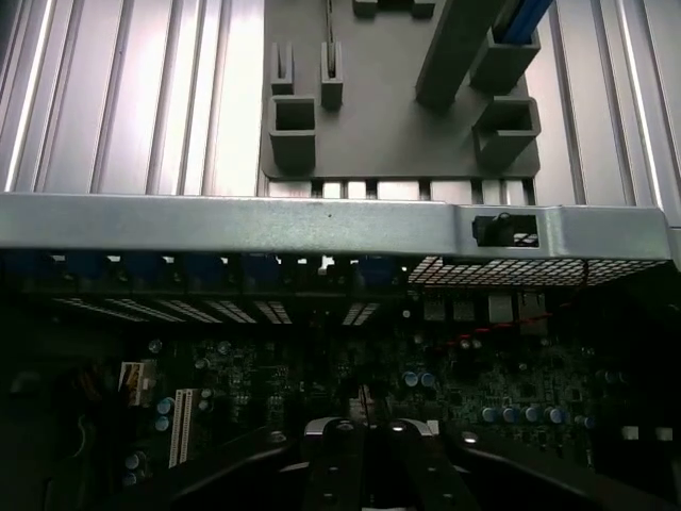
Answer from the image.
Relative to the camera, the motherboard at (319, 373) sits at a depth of 26 centimeters.
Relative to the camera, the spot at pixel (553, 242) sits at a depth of 12 centimeters.
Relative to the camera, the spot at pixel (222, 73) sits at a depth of 33 centimeters.
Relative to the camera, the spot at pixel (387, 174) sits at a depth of 31 centimeters.
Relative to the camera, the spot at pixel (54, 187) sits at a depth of 30 centimeters.
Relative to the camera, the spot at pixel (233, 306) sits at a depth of 19 centimeters.
